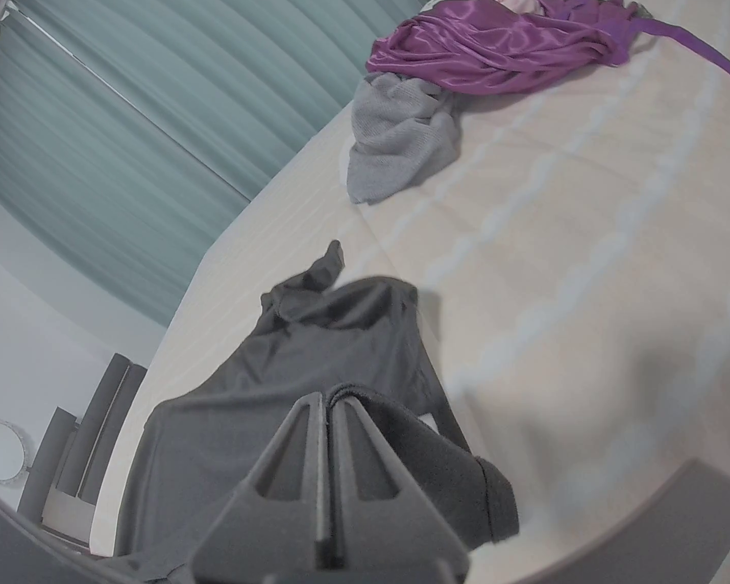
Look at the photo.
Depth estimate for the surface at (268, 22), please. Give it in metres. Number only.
0.848
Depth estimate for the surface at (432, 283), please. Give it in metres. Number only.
0.194
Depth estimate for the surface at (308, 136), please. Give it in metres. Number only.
1.300
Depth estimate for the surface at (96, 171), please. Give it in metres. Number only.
1.072
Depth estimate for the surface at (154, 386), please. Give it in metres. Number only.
0.565
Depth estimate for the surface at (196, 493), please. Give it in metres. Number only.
0.218
